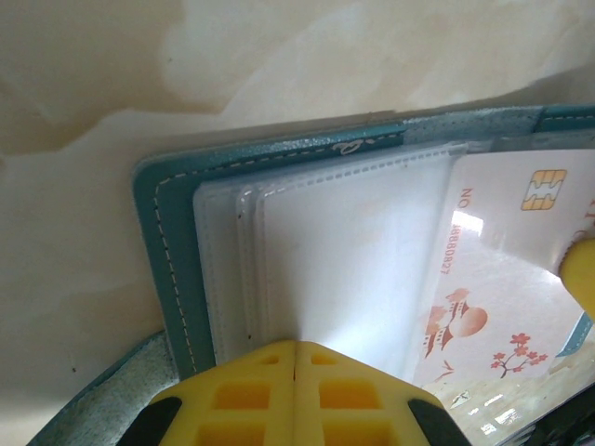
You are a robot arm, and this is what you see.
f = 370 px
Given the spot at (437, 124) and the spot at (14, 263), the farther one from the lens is the spot at (437, 124).
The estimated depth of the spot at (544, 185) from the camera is 9.1 centimetres.
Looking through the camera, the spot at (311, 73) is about 6.9 centimetres away.
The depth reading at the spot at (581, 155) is 8.7 centimetres.
